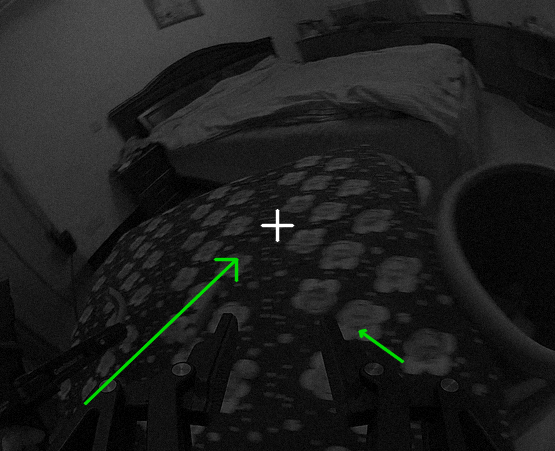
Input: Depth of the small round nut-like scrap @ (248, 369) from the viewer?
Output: 176 mm from the camera.
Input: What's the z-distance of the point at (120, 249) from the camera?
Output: The depth is 475 mm.
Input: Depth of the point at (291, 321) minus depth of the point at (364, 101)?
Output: My estimate is -500 mm.
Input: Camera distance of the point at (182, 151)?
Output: 1588 mm, roughly.
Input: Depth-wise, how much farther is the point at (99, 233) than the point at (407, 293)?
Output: by 1615 mm
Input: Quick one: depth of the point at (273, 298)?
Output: Around 230 mm.
